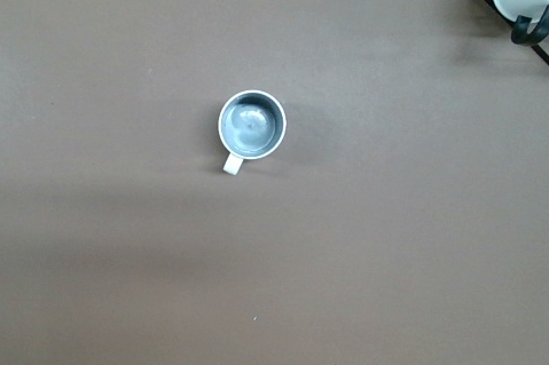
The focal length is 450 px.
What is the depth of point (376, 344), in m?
0.68
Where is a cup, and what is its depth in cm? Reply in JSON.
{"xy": [252, 120], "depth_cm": 61.8}
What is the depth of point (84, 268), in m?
0.69
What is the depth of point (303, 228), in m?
0.66
